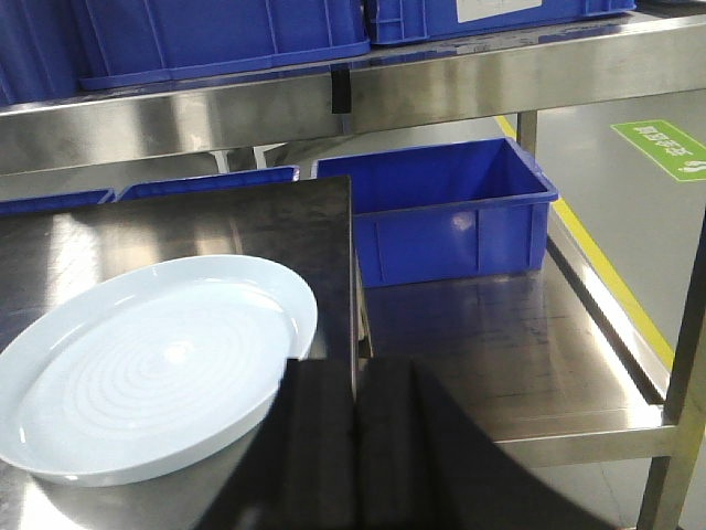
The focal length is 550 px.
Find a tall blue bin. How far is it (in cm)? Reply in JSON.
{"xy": [140, 41], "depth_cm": 66.8}
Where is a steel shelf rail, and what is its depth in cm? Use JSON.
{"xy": [525, 72], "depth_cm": 49.4}
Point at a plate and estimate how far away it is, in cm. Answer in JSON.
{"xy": [148, 372], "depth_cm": 32.2}
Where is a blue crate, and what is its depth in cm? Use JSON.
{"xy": [452, 210], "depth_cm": 105.5}
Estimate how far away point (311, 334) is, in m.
0.304
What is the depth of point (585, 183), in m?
2.067
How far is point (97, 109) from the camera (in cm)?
51.1
